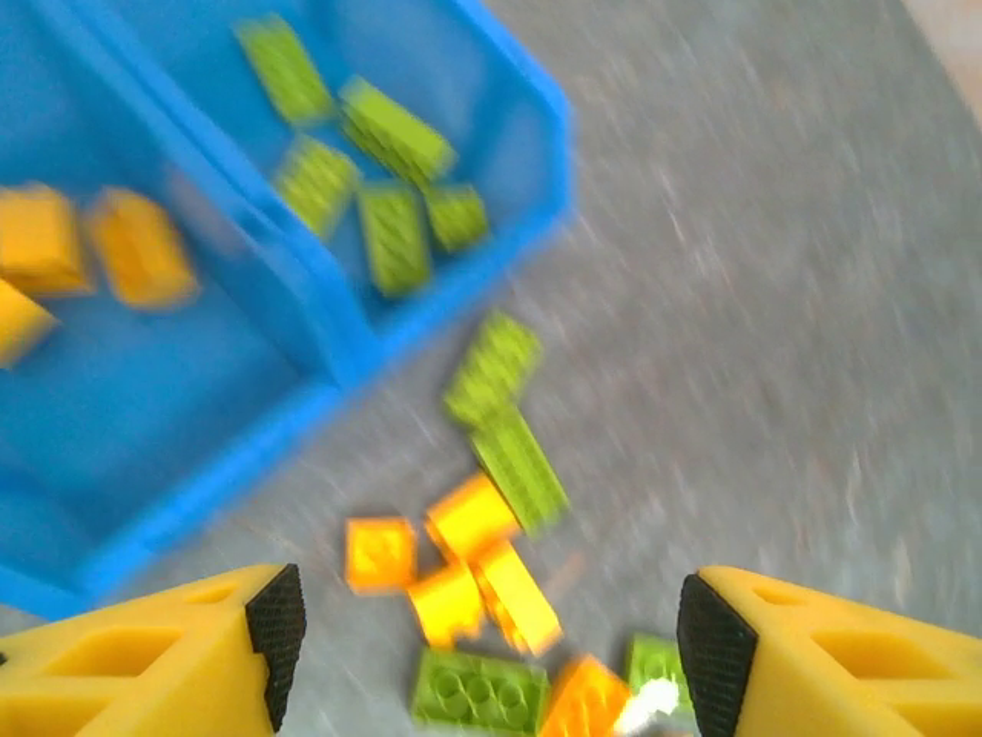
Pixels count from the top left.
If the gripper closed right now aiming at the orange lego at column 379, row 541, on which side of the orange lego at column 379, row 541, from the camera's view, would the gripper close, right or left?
Right
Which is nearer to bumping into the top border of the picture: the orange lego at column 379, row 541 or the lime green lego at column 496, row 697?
The orange lego
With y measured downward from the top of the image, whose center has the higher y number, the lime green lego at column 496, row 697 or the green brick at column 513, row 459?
The lime green lego
